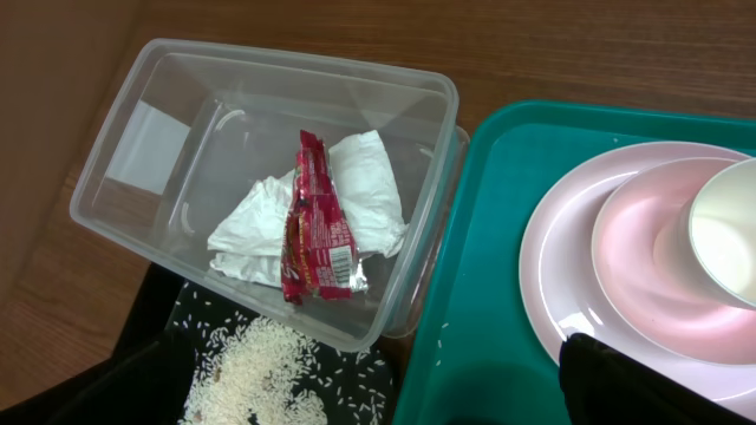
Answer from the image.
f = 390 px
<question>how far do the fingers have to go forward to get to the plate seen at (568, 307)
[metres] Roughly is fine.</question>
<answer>roughly 0.15 m</answer>
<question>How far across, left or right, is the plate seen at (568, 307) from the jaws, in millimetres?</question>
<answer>right by 137 mm</answer>
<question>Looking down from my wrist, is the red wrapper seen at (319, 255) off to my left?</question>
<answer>yes</answer>
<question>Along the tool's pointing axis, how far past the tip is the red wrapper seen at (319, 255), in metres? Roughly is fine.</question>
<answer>roughly 0.18 m</answer>
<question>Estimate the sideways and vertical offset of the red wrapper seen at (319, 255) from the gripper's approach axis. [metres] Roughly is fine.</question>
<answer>left by 0.05 m, down by 0.09 m</answer>
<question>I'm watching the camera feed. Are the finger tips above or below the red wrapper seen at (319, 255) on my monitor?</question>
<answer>below</answer>
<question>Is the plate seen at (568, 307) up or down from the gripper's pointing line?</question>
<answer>down</answer>
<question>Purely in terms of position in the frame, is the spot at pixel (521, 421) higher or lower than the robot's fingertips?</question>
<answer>lower</answer>
